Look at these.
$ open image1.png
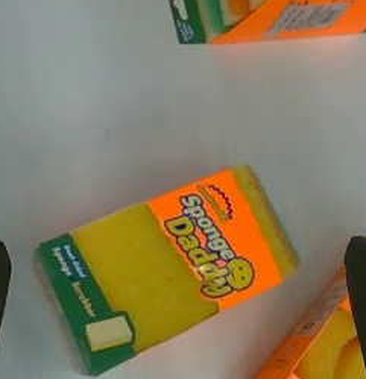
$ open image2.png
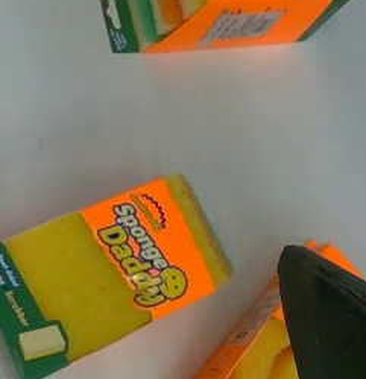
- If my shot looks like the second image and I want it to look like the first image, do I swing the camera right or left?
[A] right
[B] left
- B
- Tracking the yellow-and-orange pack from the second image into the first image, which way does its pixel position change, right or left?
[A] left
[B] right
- B
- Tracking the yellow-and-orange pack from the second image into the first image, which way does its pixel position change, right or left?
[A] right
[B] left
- A
